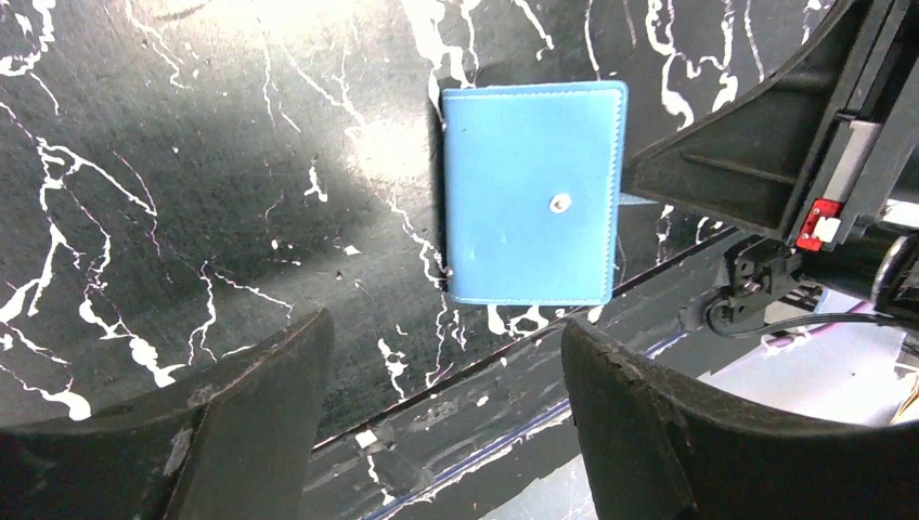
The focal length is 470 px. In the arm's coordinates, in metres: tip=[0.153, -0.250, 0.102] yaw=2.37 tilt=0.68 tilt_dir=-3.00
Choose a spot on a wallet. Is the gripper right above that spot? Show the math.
Wallet: pixel (534, 135)
Spot straight below the gripper: (363, 242)
Offset right in the image ≈ 0.073 m
Offset up in the image ≈ 0.050 m
Image right, in the arm's axes = (cos(yaw), sin(yaw)) = (cos(2.37), sin(2.37)) = (-0.717, 0.697)
Image up, in the arm's axes = (-sin(yaw), cos(yaw)) = (-0.697, -0.717)
Move = offset right * image right + offset up * image up = 0.073 * (-0.717, 0.697) + 0.050 * (-0.697, -0.717) = (-0.087, 0.015) m
Target = tip + move = (0.153, -0.250) + (-0.087, 0.015) = (0.066, -0.235) m
Distance to move = sqrt((-0.087)^2 + 0.015^2) = 0.088 m
Lined up (within 0.02 m)? 0.088 >= 0.02, so no
